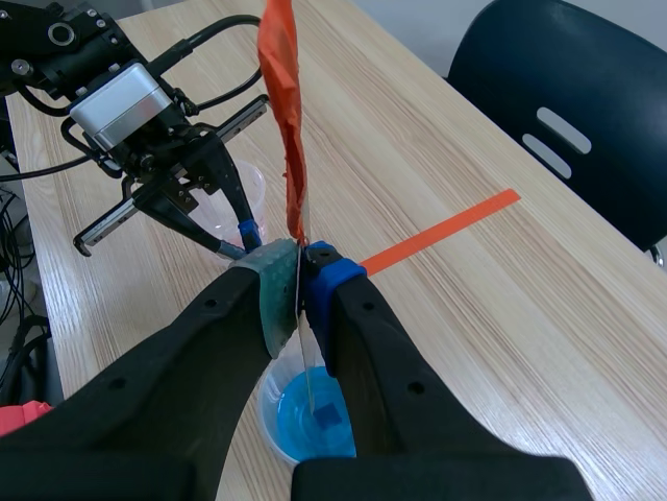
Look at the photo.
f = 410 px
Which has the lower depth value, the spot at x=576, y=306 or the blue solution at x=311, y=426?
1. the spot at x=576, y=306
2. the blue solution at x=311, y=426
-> 2
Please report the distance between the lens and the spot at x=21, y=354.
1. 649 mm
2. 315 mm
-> 1
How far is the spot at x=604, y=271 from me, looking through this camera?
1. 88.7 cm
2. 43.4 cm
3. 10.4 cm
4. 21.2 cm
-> 2
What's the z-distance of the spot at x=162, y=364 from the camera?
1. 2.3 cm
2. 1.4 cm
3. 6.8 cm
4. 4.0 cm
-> 3
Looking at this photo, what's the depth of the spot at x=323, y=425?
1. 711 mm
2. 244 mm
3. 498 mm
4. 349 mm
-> 4
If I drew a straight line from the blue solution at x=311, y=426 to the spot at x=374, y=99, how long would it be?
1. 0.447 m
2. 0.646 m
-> 1
